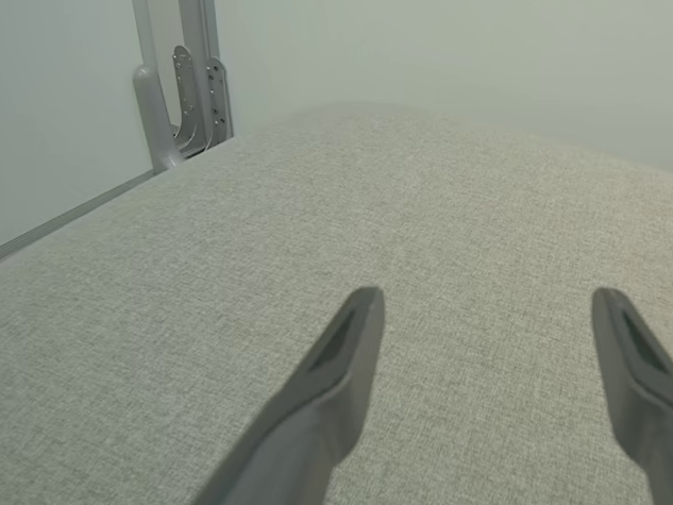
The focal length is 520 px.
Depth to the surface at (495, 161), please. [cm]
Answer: 36.9 cm
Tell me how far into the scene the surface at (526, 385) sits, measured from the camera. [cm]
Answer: 20.3 cm
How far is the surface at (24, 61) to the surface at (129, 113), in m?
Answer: 0.144 m
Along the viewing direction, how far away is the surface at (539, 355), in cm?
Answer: 21.6 cm
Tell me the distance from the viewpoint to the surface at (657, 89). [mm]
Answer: 581 mm
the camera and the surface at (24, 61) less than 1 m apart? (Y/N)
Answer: Y
